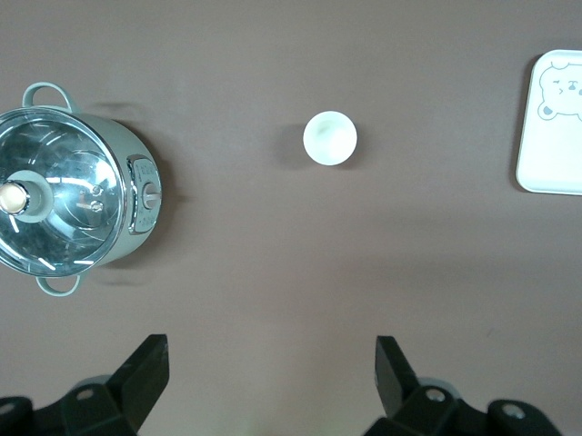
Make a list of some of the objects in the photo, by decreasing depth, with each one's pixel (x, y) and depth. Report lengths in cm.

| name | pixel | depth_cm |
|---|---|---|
| white rectangular tray | [550, 154] | 56.6 |
| white electric cooking pot | [80, 192] | 55.3 |

